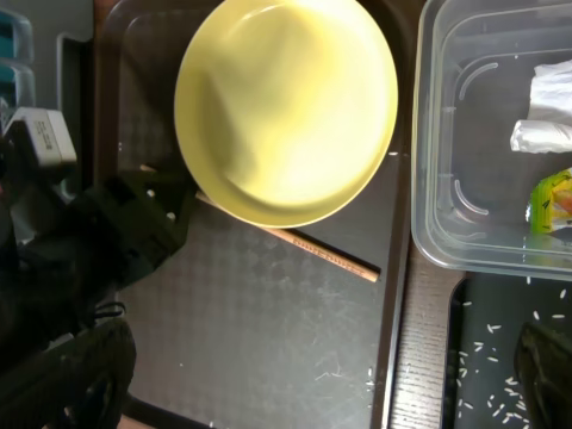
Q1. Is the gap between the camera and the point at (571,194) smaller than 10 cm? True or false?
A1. False

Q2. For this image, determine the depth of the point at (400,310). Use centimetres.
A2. About 28.8 cm

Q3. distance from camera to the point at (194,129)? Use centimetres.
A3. About 33.2 cm

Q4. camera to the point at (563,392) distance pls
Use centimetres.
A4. About 6.9 cm

